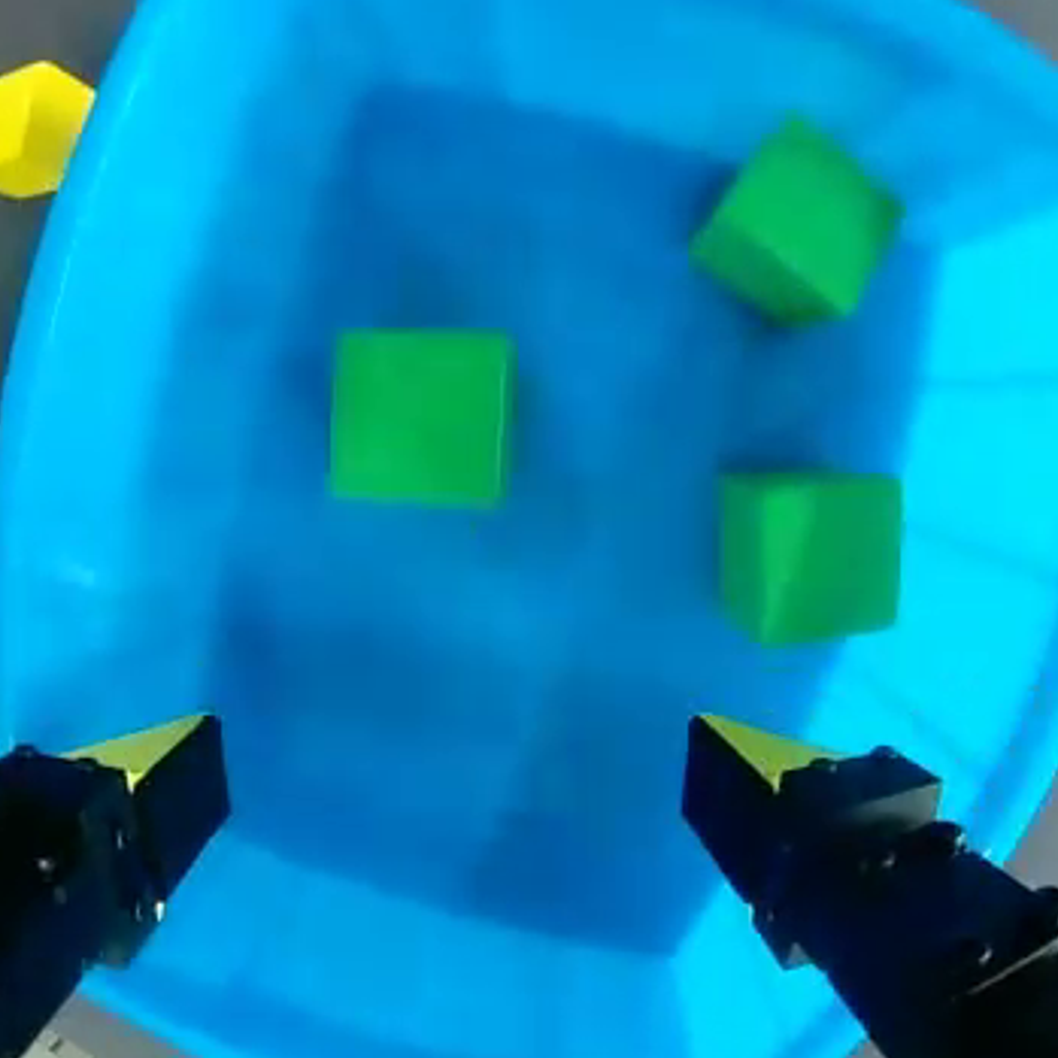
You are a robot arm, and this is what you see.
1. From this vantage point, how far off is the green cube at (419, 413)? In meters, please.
It's roughly 0.104m from the lens.
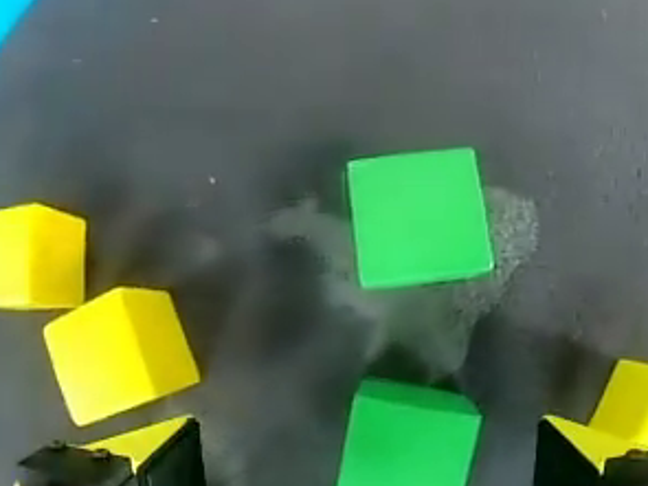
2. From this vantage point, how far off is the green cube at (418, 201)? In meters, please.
It's roughly 0.099m from the lens.
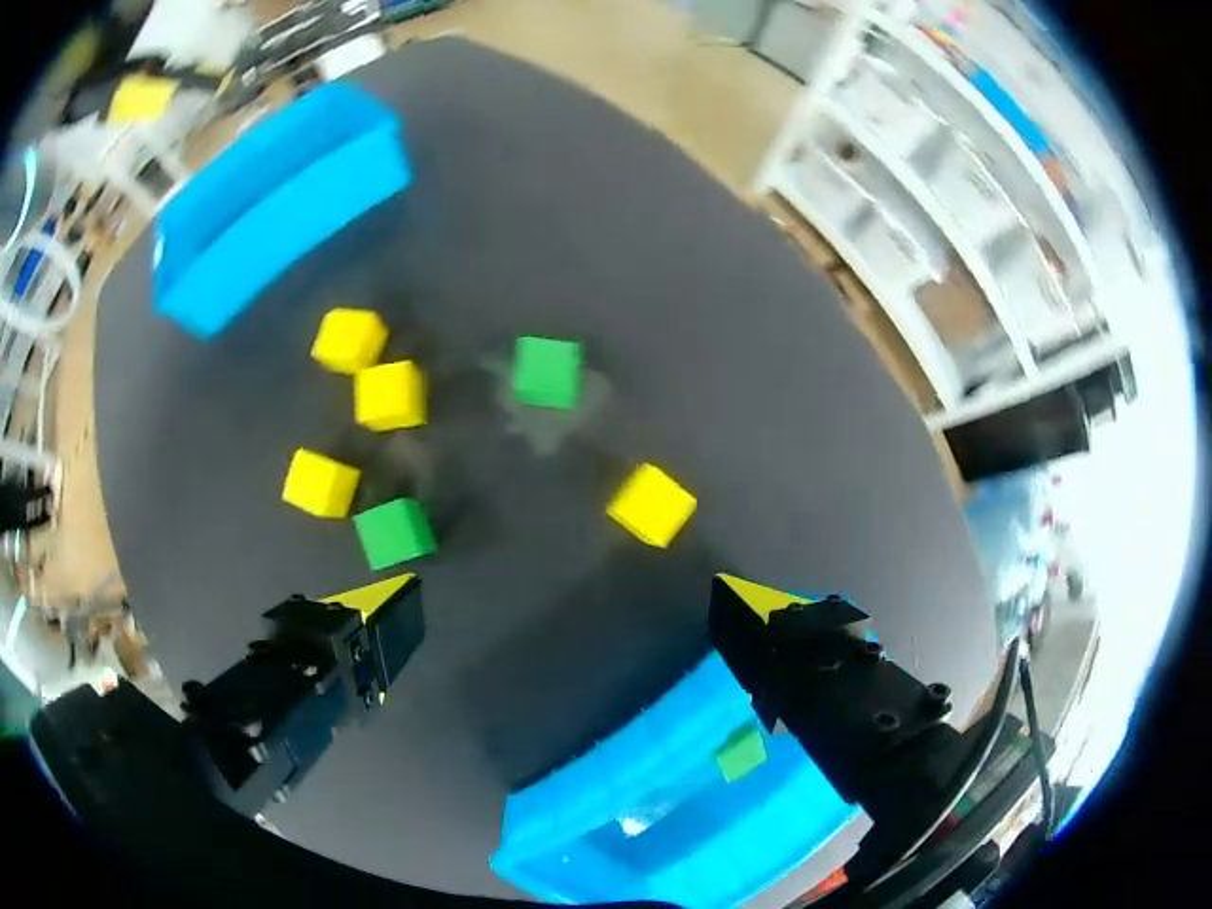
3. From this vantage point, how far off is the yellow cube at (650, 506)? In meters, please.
It's roughly 0.190m from the lens.
